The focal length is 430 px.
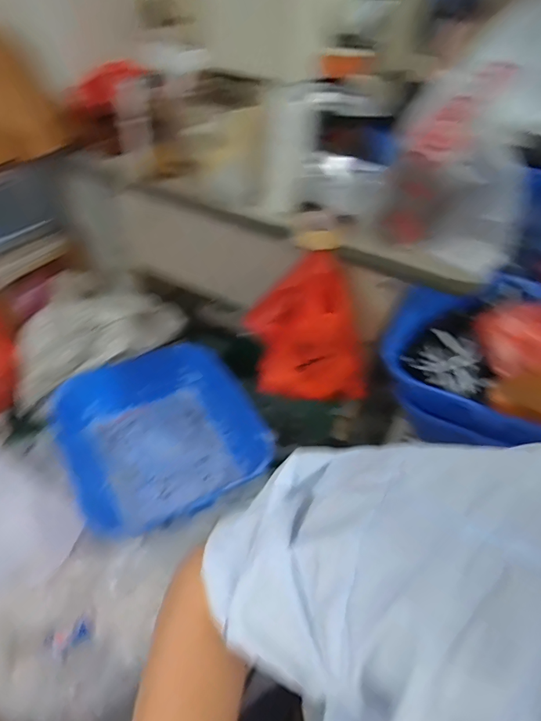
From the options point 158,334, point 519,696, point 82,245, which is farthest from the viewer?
point 158,334

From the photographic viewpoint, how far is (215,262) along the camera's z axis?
1.217 metres

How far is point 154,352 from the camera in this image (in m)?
1.437

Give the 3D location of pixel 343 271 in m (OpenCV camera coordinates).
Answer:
(0.164, -0.198, 0.954)

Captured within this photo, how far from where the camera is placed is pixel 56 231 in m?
1.228

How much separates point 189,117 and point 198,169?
14.94 inches

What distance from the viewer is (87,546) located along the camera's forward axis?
3.456ft

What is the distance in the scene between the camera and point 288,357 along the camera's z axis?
107.0 cm

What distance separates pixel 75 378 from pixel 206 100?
906mm

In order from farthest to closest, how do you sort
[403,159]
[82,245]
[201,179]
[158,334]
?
[158,334] → [82,245] → [201,179] → [403,159]

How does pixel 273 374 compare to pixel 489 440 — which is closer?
pixel 489 440

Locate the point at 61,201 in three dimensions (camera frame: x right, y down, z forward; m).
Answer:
(-0.568, -0.432, 1.158)

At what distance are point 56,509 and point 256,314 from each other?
715 mm

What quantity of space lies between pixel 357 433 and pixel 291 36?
104.4 centimetres

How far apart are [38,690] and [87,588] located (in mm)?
197

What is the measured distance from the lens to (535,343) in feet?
3.283

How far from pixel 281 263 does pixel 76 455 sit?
2.578ft

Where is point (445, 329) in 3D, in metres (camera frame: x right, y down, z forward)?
(0.426, -0.076, 1.038)

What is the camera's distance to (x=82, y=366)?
1336 mm

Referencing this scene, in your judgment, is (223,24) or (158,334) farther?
(158,334)

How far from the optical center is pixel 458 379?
0.961 m

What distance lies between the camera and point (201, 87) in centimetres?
118.1

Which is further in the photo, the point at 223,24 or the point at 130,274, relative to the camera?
the point at 130,274
